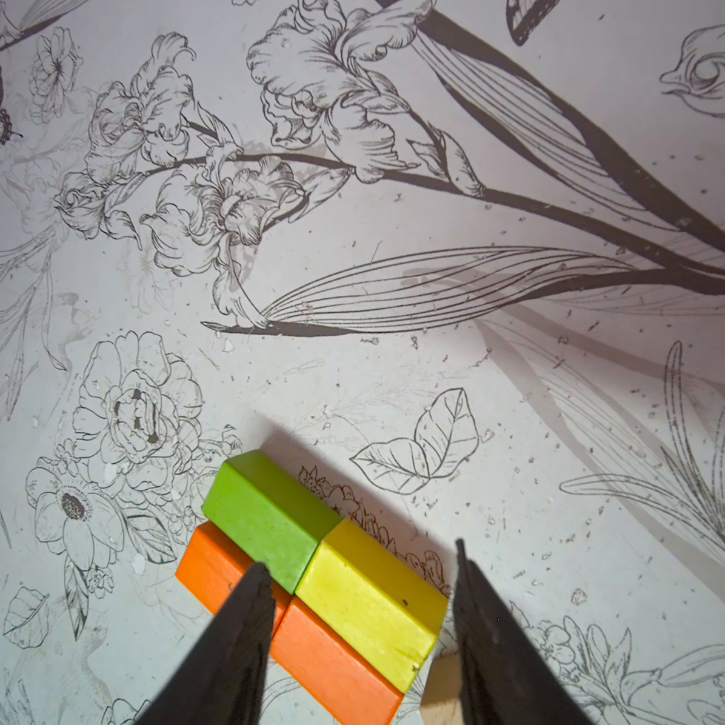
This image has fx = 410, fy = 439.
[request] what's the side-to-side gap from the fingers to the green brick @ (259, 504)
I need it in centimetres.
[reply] Left: 4.9 centimetres.
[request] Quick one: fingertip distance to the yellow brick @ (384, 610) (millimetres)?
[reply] 92 millimetres.
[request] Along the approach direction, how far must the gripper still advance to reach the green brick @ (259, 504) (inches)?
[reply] 3.2 inches.
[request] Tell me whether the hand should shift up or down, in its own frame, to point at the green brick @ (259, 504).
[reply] Down.
